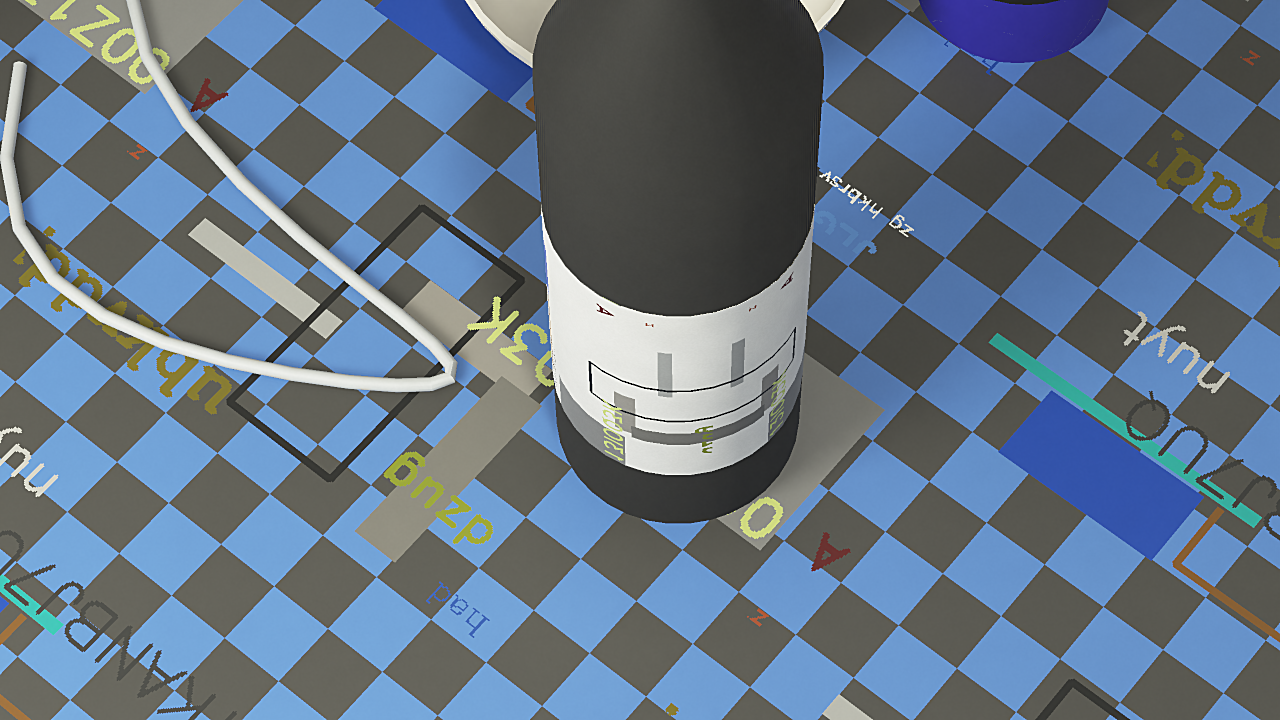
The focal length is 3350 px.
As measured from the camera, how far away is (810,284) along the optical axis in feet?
4.06

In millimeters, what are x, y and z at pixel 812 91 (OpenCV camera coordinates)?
(51, -80, 999)

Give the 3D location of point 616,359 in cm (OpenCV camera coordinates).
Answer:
(-0.8, 0.0, 109.3)

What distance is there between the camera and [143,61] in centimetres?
128.3

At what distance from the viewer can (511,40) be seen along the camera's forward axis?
1230mm

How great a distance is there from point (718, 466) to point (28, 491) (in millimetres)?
251

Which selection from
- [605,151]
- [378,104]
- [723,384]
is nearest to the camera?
[605,151]

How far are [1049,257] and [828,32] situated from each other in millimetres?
128

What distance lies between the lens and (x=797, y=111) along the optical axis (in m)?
0.99

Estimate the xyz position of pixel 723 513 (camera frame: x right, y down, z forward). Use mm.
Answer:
(30, 55, 1194)

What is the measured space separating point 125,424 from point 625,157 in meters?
0.30

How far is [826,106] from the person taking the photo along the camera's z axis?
50.18 inches

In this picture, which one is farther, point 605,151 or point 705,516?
point 705,516

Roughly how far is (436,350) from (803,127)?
0.27 meters

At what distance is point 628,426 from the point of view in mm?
1133

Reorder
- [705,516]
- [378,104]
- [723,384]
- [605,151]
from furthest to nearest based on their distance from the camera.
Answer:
[378,104] → [705,516] → [723,384] → [605,151]

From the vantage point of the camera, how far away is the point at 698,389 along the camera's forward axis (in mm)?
1102

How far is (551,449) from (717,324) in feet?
0.53

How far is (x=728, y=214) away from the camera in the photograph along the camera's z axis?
1005 millimetres

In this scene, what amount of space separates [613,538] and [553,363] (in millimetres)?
72

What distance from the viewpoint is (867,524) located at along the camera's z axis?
46.97 inches

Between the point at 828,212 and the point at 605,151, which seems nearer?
the point at 605,151
